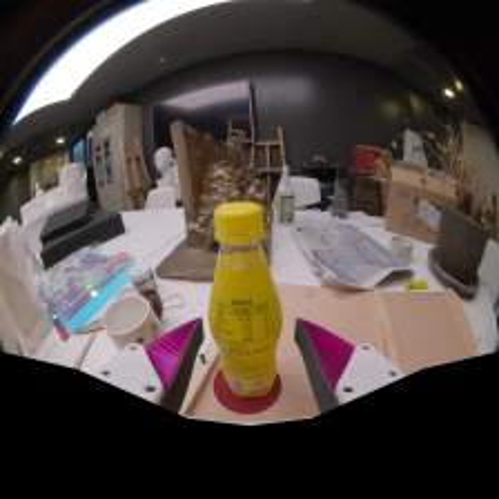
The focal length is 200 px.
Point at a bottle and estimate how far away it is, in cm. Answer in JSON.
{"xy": [246, 317], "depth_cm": 12.7}
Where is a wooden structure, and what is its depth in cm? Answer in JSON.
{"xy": [268, 170], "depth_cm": 218.0}
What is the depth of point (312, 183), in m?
1.528
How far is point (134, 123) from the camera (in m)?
2.106
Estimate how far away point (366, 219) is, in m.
0.788
